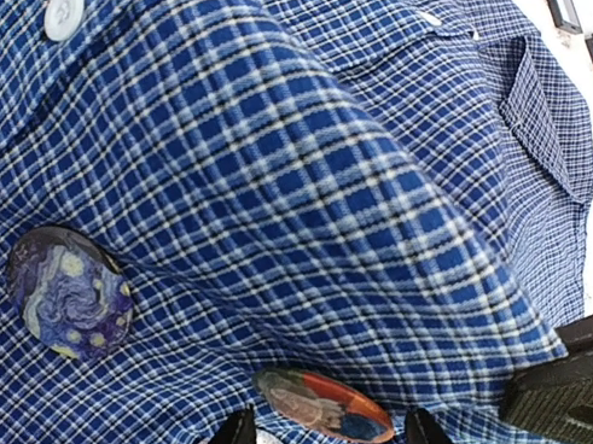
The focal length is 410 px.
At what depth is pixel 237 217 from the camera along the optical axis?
8.6cm

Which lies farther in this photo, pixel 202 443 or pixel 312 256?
pixel 202 443

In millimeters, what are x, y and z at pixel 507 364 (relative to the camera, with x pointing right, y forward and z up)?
(45, 76, -31)

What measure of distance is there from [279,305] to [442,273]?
0.136ft

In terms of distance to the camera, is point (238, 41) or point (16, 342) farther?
point (16, 342)

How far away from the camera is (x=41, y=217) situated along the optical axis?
11.2cm

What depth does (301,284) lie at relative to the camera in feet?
0.298

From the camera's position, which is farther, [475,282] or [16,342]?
[16,342]

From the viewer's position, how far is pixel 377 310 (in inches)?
3.32

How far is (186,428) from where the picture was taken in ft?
0.435

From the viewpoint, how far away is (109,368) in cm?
12.3

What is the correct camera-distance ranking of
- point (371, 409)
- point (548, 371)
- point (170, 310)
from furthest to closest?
point (170, 310), point (371, 409), point (548, 371)

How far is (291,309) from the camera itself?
0.096m

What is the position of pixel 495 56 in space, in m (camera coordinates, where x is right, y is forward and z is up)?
(0.128, 0.227, 0.108)

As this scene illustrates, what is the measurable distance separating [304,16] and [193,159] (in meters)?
0.099

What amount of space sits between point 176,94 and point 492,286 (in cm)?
7.4

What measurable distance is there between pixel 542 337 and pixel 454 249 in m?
0.029

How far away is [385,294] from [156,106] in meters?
0.063

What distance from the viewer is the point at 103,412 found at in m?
0.120

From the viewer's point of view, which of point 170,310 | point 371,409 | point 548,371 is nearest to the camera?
point 548,371

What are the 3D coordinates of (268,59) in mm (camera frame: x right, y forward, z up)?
(-5, 72, 30)

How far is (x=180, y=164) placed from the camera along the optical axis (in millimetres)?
86

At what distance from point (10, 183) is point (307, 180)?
0.096 metres
